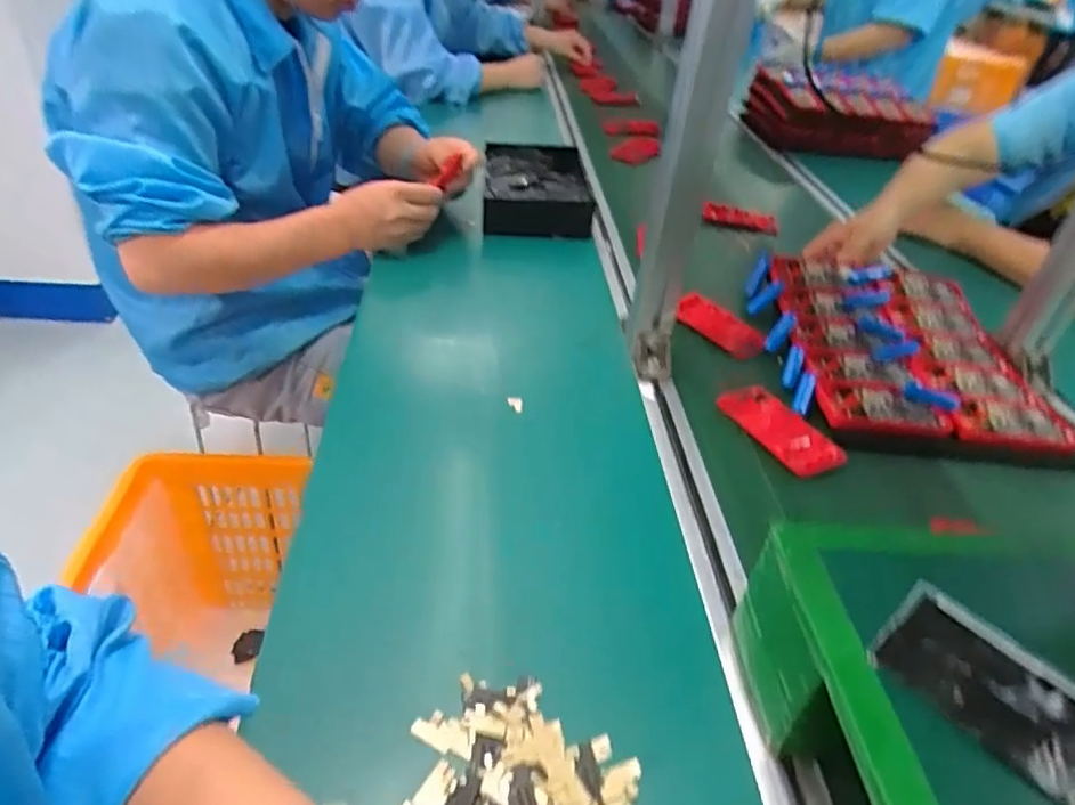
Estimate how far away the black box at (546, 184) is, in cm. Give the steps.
Opposite edges: (482, 200), (594, 200)
Actual span ~ 17.9 cm
Span in the image = 594 - 482 = 112 px
Focal length ~ 680 px
Distance from the camera = focal length * actual span / span in the image = 680 * 17.9 / 112 = 108.7 cm
